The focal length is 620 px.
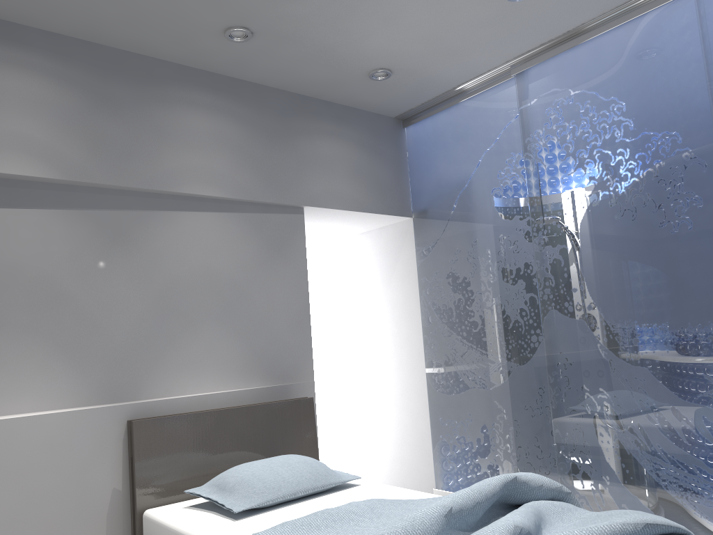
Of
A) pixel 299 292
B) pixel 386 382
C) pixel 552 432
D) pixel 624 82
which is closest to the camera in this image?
pixel 624 82

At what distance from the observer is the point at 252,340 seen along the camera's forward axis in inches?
142

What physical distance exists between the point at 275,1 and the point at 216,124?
2.95 feet

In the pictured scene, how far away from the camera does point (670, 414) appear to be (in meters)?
3.03

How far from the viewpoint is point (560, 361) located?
351 cm

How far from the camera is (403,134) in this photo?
4.62 metres

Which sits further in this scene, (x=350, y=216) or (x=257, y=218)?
(x=350, y=216)

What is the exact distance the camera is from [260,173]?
12.3 feet

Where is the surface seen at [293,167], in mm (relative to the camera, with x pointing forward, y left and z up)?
(3915, 400, 634)

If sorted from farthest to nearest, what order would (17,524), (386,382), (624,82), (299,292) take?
(386,382) → (299,292) → (624,82) → (17,524)

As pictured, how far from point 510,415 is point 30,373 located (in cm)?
267

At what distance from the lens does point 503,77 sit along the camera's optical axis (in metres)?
3.89

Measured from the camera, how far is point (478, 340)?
4017mm

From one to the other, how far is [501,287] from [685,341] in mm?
1149

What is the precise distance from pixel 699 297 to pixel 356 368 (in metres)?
2.75

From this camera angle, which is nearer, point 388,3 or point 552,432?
point 388,3

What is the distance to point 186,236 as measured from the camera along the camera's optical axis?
135 inches

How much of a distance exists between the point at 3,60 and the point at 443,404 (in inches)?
128

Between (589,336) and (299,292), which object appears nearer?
(589,336)

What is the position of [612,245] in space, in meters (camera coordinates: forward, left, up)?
(3.28, -1.36, 0.12)

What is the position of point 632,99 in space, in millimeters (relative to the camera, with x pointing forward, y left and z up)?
(3209, -1435, 870)

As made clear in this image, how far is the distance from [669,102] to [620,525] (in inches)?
84.7

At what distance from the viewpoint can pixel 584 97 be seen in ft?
11.2
